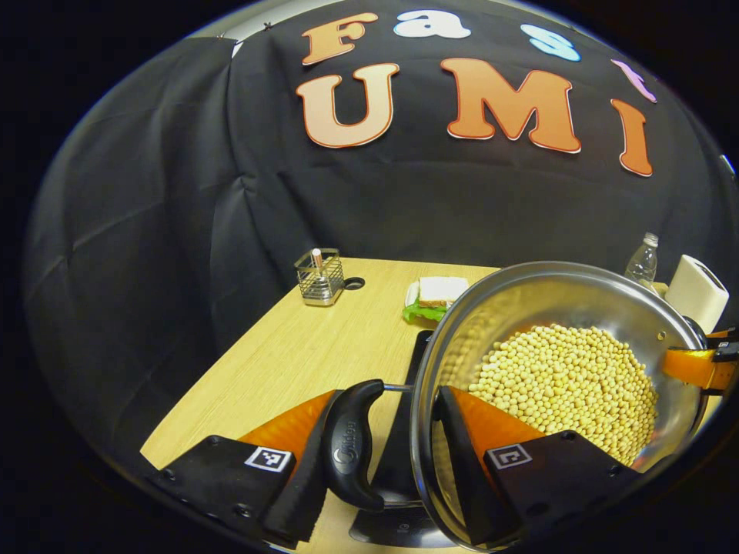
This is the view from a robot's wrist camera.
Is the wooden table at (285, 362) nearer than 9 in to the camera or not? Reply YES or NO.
NO
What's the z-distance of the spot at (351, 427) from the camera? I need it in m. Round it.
Roughly 0.09 m from the viewpoint.
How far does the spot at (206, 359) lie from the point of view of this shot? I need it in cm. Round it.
Estimated at 60 cm.
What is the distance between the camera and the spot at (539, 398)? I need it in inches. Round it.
6 in, roughly.
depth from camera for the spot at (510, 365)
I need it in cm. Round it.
Maybe 18 cm.
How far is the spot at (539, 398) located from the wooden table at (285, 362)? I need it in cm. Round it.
35 cm
